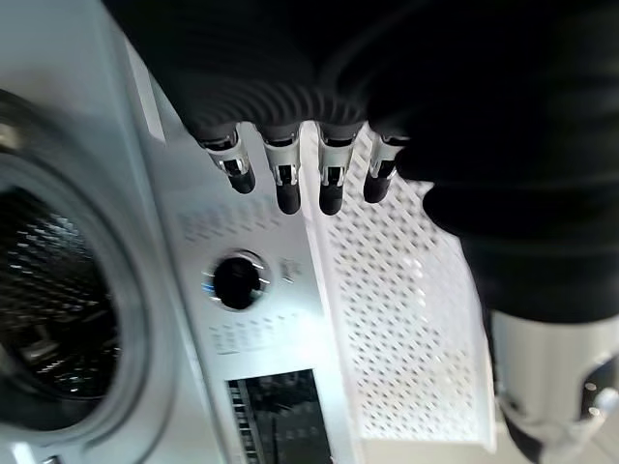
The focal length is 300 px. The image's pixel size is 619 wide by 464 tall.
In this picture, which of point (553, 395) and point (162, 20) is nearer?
point (162, 20)

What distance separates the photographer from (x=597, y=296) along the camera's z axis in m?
0.102

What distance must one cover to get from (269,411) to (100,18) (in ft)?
1.256

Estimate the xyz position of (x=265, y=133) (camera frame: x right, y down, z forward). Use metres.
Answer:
(-0.021, -0.049, 0.128)

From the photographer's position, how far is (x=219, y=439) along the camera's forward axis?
1.105ft

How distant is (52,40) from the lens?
0.248 m

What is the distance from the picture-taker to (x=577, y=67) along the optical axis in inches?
1.56

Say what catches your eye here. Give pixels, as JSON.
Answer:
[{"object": "control knob", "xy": [236, 280]}]

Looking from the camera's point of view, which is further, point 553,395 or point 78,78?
point 78,78

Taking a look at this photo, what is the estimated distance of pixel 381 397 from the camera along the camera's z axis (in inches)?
14.32

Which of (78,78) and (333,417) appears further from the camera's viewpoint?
(333,417)

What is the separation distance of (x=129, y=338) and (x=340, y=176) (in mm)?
293

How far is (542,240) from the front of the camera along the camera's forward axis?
0.063 metres

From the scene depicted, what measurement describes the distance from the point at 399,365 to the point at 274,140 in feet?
1.014

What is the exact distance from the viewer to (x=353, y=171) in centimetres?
29.4

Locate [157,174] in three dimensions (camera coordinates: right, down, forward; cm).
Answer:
(-14.0, -6.7, 26.9)

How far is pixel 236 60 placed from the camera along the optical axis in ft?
0.248

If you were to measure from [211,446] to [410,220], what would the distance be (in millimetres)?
329
